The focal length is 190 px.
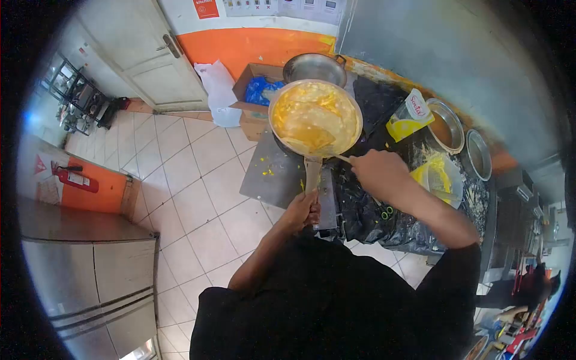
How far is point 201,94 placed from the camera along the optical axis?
3.927 feet

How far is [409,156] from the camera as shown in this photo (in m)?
0.75

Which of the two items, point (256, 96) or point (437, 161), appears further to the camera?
point (256, 96)

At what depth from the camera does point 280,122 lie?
56.4cm

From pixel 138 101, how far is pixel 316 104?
7.231ft

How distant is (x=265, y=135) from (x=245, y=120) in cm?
64.2

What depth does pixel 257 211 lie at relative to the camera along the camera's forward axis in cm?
152.6

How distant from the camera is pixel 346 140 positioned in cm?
56.3

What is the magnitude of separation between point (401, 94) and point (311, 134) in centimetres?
65.0

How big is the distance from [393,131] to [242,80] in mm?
934

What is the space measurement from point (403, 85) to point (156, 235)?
217.3 cm

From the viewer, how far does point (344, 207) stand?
2.311ft

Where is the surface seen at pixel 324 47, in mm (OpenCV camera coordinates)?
(137, -714, 734)

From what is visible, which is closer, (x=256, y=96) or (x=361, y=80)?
(x=361, y=80)

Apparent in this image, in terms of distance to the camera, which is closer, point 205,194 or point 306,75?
point 306,75

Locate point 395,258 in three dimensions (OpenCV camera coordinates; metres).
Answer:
(0.859, 0.621, 1.359)

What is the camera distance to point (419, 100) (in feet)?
1.76

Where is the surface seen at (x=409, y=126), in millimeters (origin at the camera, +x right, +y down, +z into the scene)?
(468, -252, 638)

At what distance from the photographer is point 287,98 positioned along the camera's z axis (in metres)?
0.57

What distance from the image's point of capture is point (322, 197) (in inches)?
25.69

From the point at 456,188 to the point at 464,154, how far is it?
557 mm

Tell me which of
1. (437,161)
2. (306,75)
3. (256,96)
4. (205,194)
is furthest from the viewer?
(205,194)

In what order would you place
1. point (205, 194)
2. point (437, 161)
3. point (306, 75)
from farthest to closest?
point (205, 194) → point (306, 75) → point (437, 161)
